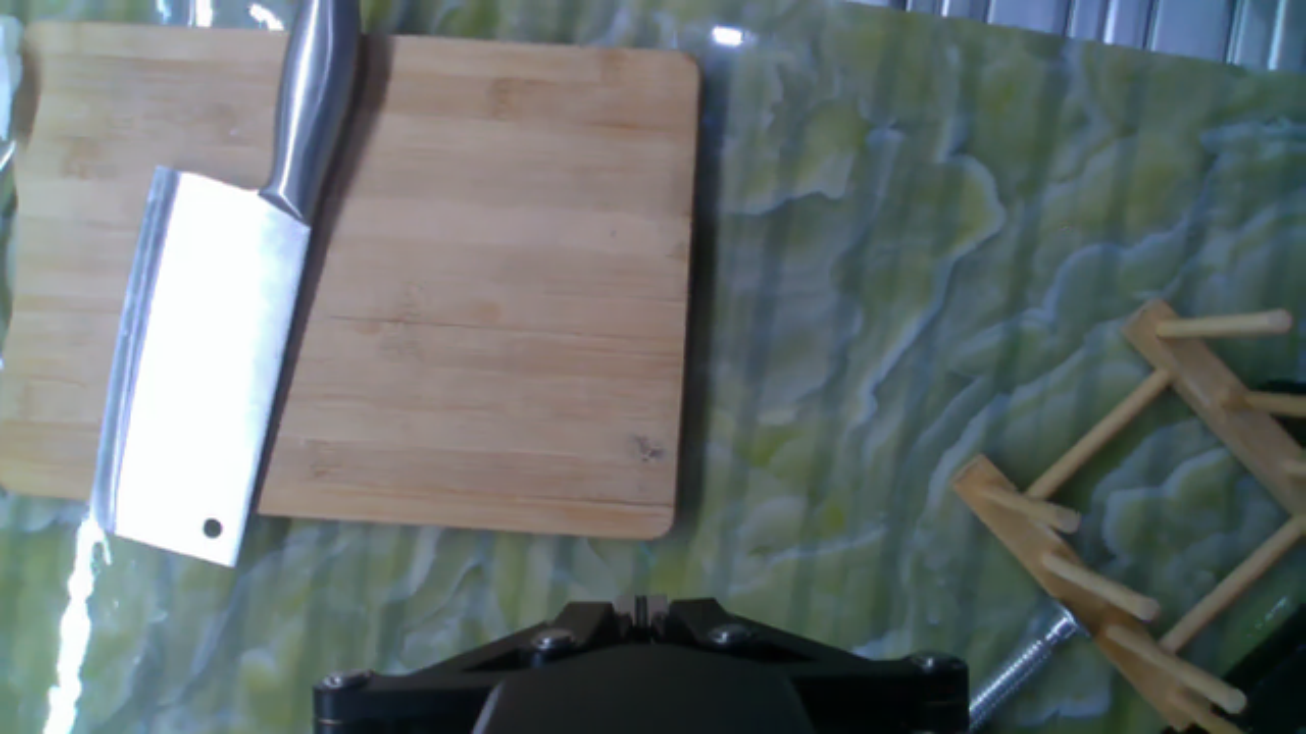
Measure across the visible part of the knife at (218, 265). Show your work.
Real span ≈ 8.0 cm
Edges: (138, 246), (298, 285)
Apparent span = √((298 − 138)² + (285 − 246)²) = 165 px
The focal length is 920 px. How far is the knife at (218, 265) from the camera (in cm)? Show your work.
Distance = focal length × real span / apparent span = 920 × 8.0 / 165 = 44.6 cm
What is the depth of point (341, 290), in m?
0.451
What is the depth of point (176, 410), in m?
0.453
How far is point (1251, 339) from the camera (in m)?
0.446
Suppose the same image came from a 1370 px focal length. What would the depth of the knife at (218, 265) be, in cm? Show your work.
Distance = focal length × real span / apparent span = 1370 × 8.0 / 165 = 66.4 cm
